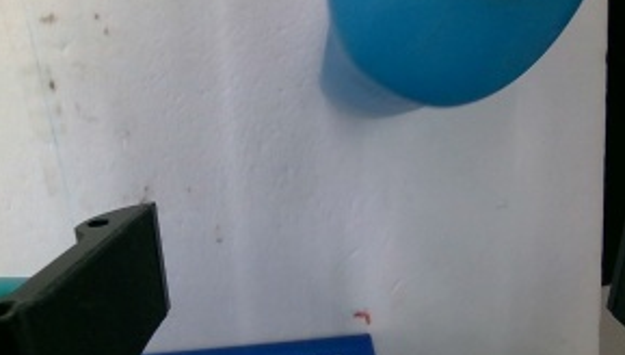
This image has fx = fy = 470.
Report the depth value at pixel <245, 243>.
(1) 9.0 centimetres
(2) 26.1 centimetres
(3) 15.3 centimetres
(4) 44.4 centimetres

2

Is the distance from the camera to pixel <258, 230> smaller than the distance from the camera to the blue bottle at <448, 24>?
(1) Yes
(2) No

2

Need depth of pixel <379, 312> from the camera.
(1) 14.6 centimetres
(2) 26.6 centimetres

2

